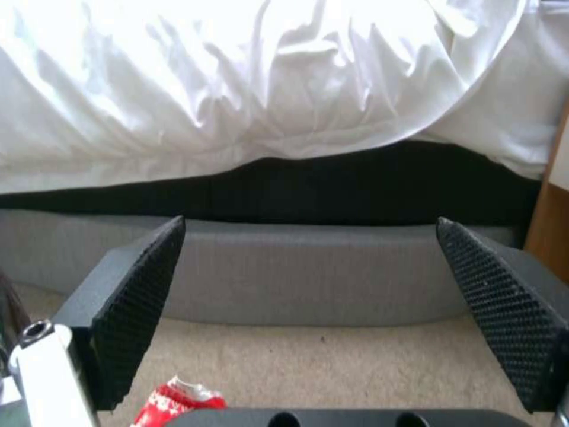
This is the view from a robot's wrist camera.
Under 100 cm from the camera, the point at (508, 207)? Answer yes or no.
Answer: yes
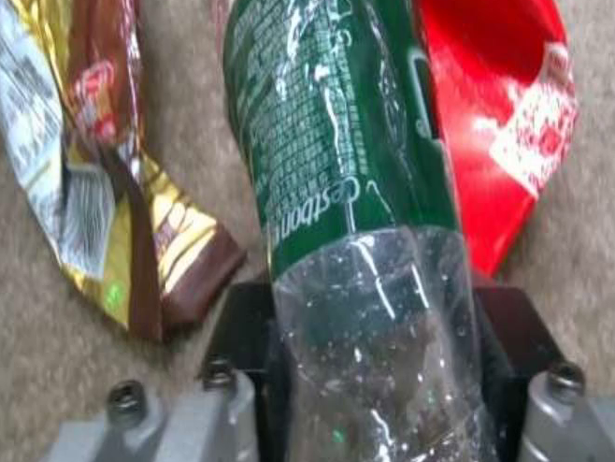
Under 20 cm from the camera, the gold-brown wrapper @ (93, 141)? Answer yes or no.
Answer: yes
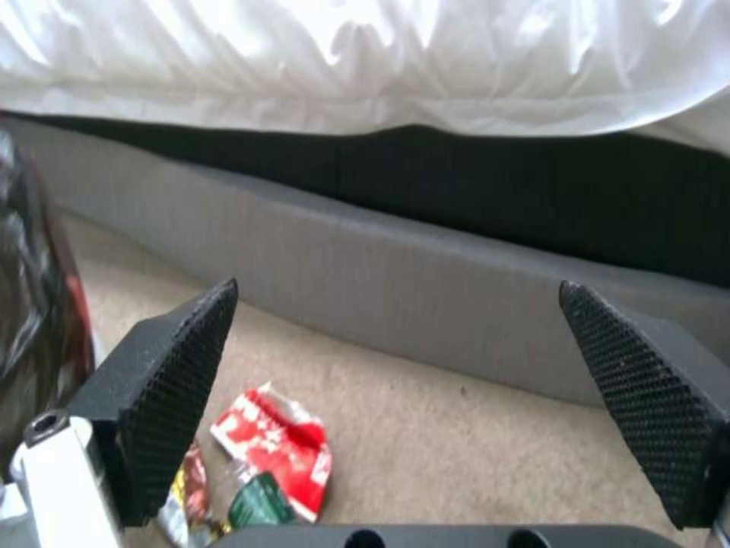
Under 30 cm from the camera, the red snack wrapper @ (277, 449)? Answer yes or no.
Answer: no
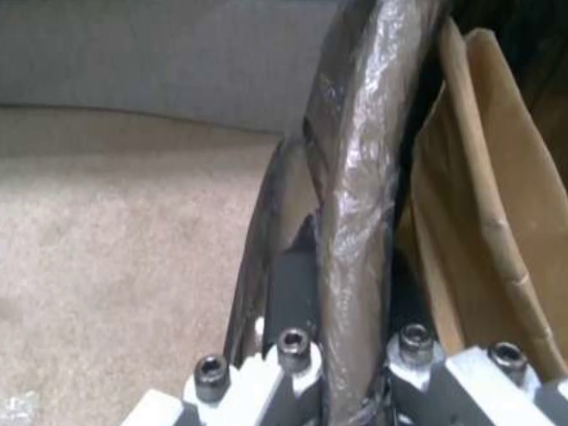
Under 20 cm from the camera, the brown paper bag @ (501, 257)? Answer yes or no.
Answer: yes
